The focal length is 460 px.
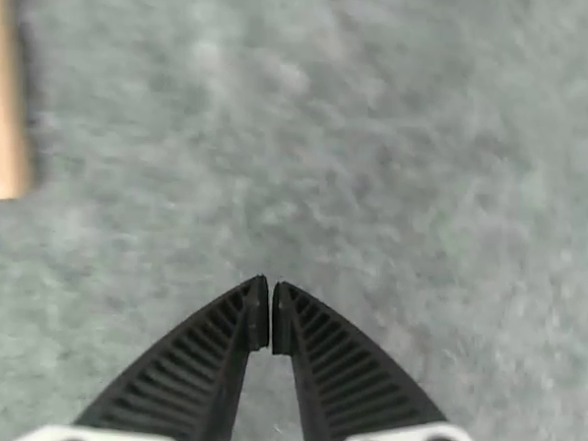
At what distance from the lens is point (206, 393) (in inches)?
3.42

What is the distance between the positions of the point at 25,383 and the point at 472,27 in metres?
0.169

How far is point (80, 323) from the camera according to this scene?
136 mm

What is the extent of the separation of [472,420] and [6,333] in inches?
5.73

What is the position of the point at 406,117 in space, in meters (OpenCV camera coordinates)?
(0.034, -0.031, 0.137)

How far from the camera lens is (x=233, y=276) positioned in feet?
0.452

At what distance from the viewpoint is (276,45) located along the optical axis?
133 mm

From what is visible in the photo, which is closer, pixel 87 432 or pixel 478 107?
pixel 87 432

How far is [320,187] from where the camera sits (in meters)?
0.137

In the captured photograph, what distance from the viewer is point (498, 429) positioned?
0.488 ft

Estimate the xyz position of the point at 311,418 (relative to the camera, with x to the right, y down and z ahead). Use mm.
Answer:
(3, 36, 84)

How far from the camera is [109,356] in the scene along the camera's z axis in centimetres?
13.8

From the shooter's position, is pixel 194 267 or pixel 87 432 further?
pixel 194 267

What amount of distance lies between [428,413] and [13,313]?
0.118 metres

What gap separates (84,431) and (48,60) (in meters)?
0.102

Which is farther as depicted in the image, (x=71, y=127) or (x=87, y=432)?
(x=71, y=127)

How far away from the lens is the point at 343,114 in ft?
0.445

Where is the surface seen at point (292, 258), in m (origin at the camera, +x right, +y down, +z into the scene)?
(0.000, 0.012, 0.139)

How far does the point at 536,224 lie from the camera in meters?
0.143

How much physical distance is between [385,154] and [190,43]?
0.065 m

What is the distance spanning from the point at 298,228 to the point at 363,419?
0.220ft
